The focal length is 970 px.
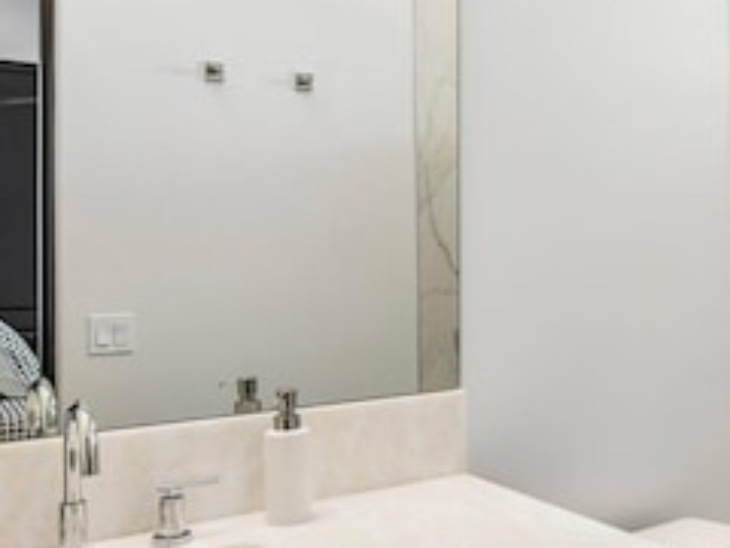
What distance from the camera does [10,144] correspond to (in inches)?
55.8

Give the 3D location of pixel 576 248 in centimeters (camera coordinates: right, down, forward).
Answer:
(41, -5, 182)

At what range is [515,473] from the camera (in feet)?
5.80

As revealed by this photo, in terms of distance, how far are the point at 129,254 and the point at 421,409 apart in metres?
0.52

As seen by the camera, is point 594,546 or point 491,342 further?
point 491,342

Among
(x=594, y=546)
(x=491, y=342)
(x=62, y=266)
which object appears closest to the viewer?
(x=594, y=546)

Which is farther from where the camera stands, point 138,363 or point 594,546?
point 138,363

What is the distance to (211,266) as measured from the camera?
1.54 meters

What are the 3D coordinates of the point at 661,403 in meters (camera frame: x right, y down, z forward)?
(0.61, 0.27, 1.94)

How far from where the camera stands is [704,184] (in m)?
1.98

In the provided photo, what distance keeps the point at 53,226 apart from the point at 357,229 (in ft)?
1.44

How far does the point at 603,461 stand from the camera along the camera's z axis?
187cm

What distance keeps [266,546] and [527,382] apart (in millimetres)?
608

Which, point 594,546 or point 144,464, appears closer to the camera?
point 594,546

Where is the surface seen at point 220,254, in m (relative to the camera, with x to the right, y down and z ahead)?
(-0.20, -0.03, 1.55)

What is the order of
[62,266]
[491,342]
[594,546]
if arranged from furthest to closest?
[491,342] → [62,266] → [594,546]

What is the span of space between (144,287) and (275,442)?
0.29 metres

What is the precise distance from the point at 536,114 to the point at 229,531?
87 centimetres

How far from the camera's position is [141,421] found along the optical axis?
1.50m

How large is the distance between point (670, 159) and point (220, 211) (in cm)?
93

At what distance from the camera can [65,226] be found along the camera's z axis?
145 centimetres

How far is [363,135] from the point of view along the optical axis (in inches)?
64.2

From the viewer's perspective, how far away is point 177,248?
1517 millimetres
